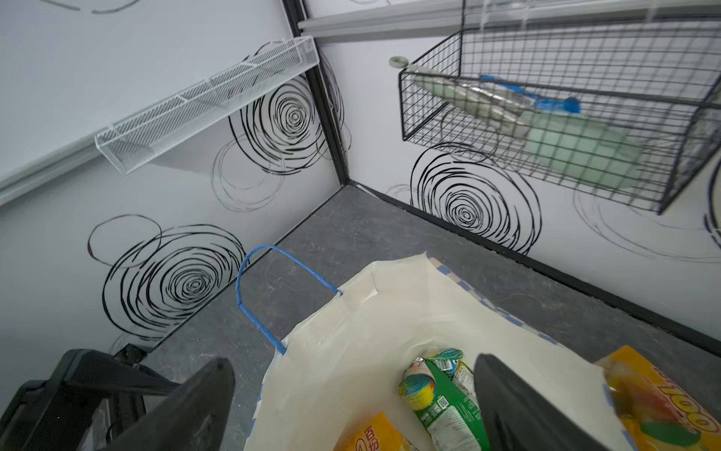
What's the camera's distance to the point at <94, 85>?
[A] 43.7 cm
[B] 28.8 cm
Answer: [A]
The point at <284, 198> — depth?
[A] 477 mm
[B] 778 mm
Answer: [B]
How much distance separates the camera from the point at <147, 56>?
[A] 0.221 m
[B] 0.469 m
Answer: [B]
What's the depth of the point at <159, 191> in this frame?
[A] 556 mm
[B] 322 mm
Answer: [A]
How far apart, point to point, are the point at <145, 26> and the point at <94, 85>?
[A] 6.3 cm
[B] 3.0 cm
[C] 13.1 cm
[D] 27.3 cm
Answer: [C]
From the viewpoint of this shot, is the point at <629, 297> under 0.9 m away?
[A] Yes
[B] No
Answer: [A]
